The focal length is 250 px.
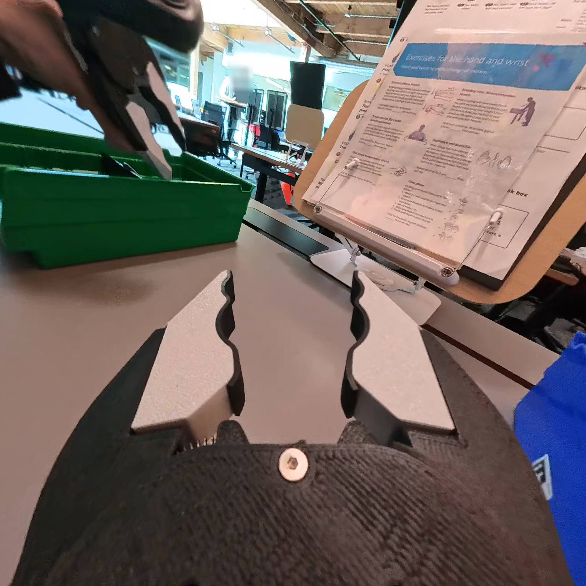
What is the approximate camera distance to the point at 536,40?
0.952 ft

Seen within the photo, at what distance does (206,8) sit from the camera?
490.3cm

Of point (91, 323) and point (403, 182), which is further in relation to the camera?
point (403, 182)

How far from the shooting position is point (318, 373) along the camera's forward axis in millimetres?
243

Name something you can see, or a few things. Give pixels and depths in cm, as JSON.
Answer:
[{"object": "grey table", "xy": [95, 317], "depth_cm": 22.7}, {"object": "document stand", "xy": [391, 245], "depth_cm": 31.0}]

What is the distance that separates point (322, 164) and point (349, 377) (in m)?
0.40

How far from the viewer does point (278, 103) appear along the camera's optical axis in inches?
96.33

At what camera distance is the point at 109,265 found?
0.29 metres

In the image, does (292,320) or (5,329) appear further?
(292,320)

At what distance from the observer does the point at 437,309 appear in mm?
439

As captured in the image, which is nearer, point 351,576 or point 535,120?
point 351,576

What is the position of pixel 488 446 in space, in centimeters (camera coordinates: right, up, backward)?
(4.5, -3.5, -5.6)

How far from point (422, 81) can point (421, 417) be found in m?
0.45

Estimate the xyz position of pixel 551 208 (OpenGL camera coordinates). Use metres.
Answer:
(0.278, 0.091, -0.265)

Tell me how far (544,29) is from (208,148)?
152.77 inches

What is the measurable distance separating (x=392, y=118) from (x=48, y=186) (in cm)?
41.4

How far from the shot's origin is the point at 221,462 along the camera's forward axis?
0.163 feet

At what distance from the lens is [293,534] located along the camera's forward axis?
0.04 metres
